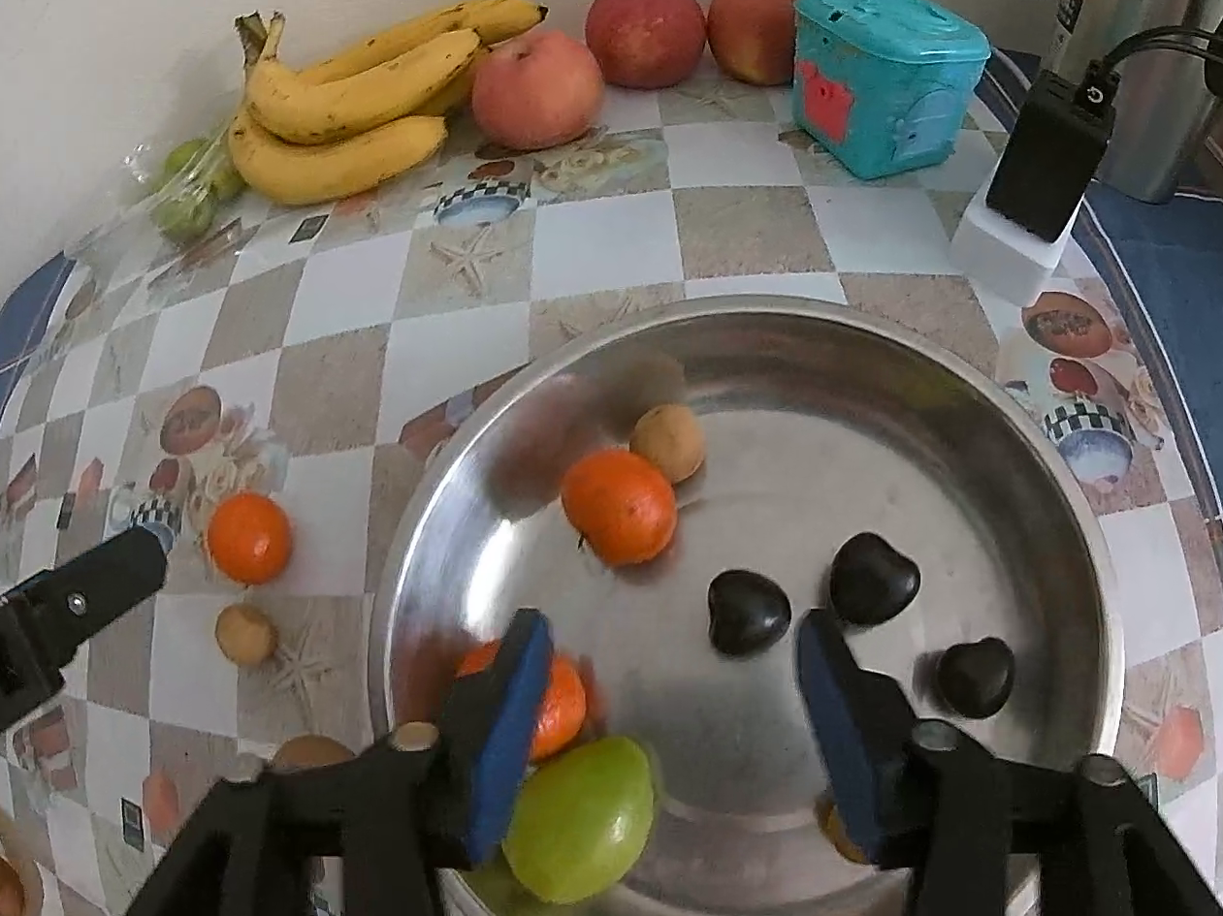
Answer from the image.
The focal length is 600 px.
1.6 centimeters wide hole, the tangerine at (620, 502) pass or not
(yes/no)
no
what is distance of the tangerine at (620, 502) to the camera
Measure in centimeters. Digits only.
17.1
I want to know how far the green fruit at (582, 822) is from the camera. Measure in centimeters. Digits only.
13.5
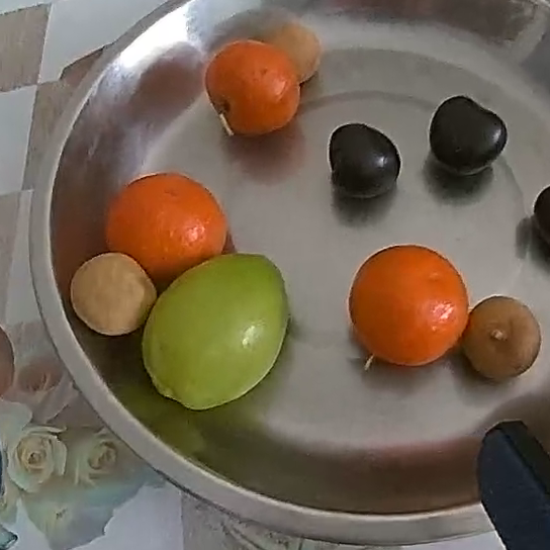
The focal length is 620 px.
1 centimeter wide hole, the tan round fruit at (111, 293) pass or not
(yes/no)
no
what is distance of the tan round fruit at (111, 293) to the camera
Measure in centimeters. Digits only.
17.9
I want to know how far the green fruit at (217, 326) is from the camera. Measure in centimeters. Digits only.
17.1
